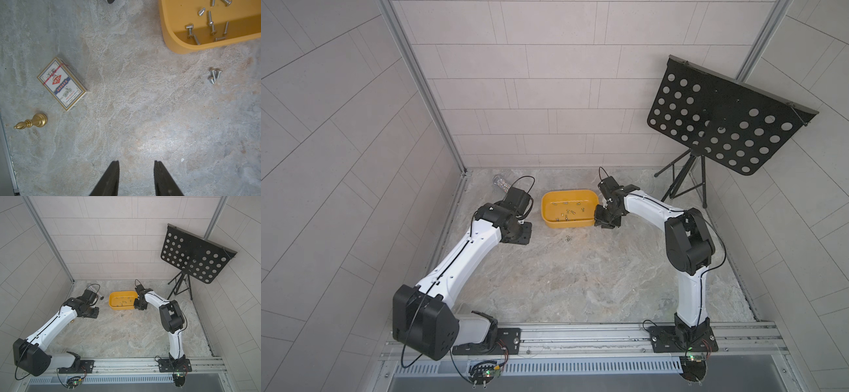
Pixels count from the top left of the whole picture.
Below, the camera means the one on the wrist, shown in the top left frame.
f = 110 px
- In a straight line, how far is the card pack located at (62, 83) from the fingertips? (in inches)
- Roughly 8.3 in.
